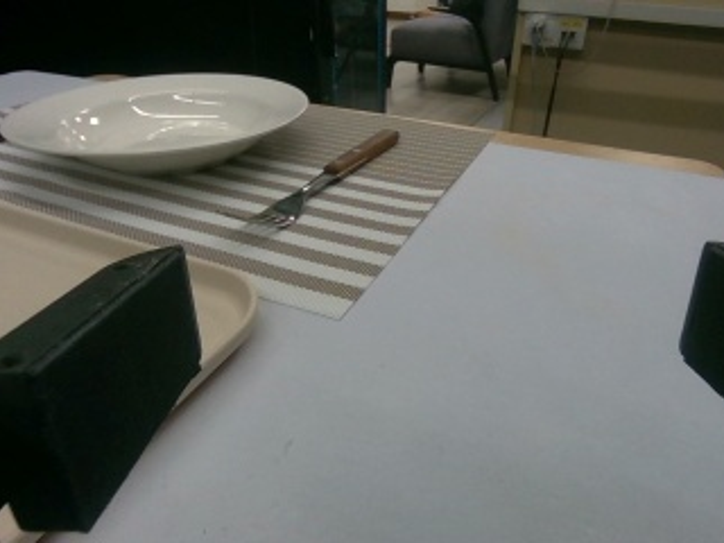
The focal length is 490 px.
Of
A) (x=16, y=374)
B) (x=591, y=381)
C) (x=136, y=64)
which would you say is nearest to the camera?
(x=16, y=374)

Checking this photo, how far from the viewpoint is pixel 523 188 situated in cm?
34.2

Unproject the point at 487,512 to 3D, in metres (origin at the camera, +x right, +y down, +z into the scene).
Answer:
(0.038, 0.073, 0.146)

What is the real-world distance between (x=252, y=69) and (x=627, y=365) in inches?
57.34

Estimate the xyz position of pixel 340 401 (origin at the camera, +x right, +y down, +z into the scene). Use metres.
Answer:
(-0.008, 0.049, 0.186)

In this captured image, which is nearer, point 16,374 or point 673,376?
point 16,374

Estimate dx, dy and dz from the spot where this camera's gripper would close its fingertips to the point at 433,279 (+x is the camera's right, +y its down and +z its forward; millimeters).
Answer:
(18, -2, 140)

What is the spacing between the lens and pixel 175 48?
1224mm

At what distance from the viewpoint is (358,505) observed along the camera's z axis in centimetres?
15.0

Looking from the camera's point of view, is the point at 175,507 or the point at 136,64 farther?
the point at 136,64

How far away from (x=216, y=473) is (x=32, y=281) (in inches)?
6.13

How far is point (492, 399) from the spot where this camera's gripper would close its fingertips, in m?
0.089

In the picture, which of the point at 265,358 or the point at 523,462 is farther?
the point at 265,358

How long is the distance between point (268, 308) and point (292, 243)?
0.200 feet

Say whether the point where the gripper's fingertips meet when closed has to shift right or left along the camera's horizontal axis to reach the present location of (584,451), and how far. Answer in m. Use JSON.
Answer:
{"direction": "right", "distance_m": 0.057}

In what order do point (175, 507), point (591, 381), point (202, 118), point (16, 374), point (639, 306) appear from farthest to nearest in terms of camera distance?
point (202, 118) → point (639, 306) → point (591, 381) → point (175, 507) → point (16, 374)

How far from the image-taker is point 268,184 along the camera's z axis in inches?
13.90

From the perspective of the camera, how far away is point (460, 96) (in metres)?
3.352

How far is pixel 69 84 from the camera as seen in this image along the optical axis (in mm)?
598

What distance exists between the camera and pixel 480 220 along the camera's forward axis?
304 mm

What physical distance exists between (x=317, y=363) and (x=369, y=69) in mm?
2031

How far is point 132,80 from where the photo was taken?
18.16 inches

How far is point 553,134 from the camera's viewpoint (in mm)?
1457

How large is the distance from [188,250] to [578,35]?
1407mm

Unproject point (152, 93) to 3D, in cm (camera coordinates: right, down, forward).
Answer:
(-18.6, -15.9, 45.5)

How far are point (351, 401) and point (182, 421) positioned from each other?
6.0 cm

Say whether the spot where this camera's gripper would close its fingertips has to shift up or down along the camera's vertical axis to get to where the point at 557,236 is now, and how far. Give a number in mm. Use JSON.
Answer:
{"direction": "up", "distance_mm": 27}
